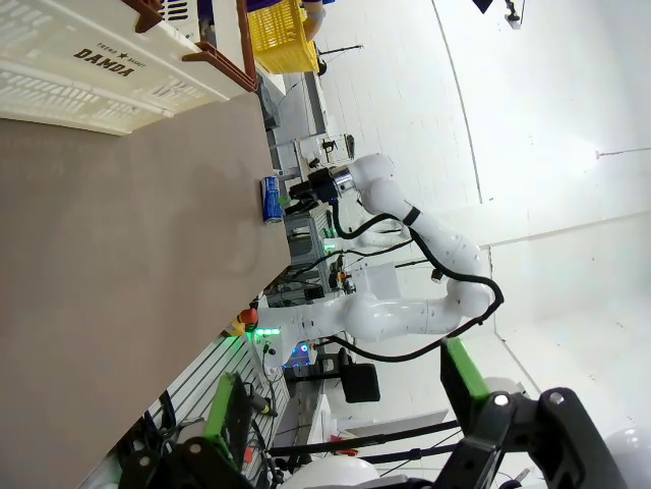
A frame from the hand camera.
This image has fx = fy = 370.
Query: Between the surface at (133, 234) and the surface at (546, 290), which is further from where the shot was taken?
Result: The surface at (546, 290)
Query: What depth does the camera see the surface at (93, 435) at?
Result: 0.30 meters
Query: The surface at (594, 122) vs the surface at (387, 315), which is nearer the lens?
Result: The surface at (387, 315)
